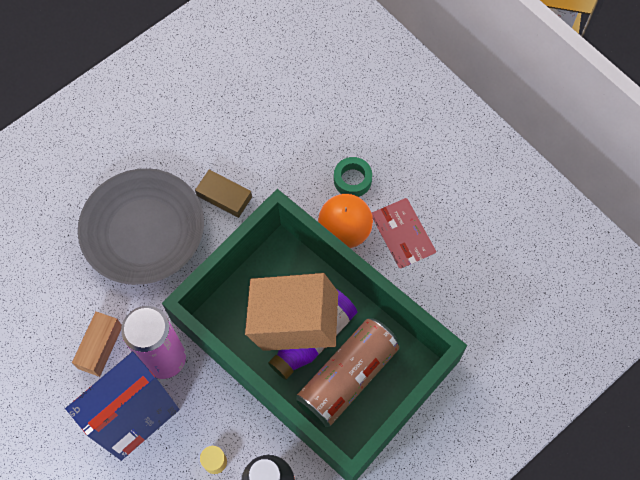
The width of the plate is 15.9 centimeters.
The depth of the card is 120.3 centimeters.
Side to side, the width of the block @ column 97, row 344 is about 3.7 centimeters.
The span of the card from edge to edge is 5.3 centimeters.
